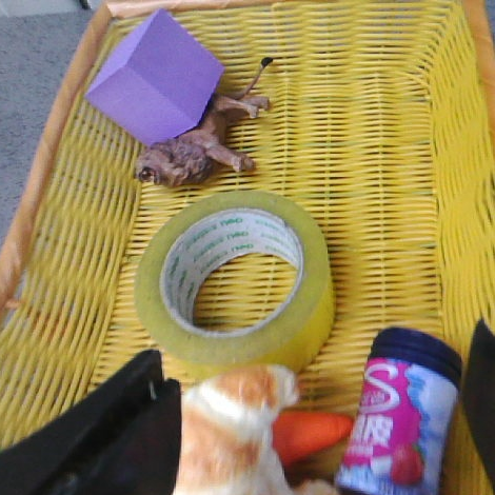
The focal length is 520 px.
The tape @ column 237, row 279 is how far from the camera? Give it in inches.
The distance from the camera to the tape @ column 237, row 279 is 13.6 inches.
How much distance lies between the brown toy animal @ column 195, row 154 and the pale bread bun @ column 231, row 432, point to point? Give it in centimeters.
From the brown toy animal @ column 195, row 154 to the pale bread bun @ column 231, row 432 it is 20.0 centimeters.
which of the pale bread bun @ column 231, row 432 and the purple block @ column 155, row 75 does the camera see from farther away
Between the pale bread bun @ column 231, row 432 and the purple block @ column 155, row 75, the object deeper in the scene is the purple block.
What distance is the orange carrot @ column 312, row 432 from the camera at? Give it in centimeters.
The distance from the camera to the orange carrot @ column 312, row 432 is 26.6 centimeters.
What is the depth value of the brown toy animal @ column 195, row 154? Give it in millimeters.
From the viewpoint of this photo, the brown toy animal @ column 195, row 154 is 353 millimeters away.
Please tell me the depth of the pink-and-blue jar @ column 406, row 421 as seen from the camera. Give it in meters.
The z-distance from the camera to the pink-and-blue jar @ column 406, row 421 is 0.240 meters.
